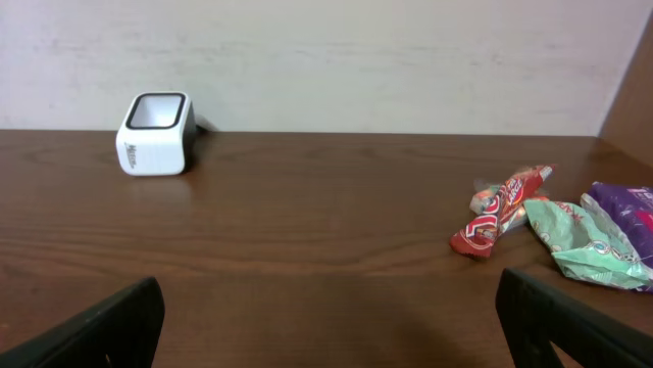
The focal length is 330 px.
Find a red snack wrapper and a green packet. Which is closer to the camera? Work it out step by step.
Red snack wrapper: at (472, 240), depth ≈ 33.5 cm
Green packet: at (595, 260), depth ≈ 29.8 cm
Depths: 29.8 < 33.5
Closer to the camera: green packet
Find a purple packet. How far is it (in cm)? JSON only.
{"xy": [624, 200], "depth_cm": 35.5}
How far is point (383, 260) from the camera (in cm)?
34.0
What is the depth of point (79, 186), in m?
0.44
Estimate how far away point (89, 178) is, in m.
0.46
